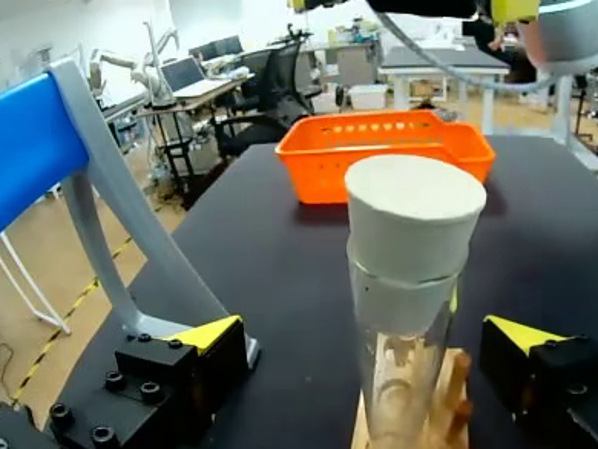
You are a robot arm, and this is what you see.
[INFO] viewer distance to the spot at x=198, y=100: 1.765 metres
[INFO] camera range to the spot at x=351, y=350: 0.264 metres
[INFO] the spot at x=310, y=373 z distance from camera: 0.254 metres
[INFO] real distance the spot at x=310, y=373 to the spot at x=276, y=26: 5.572 metres
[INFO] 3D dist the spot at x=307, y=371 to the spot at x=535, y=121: 3.388 metres
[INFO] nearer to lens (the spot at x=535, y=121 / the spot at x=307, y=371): the spot at x=307, y=371
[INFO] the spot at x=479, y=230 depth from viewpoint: 0.348 metres
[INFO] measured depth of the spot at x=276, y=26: 4.676 metres
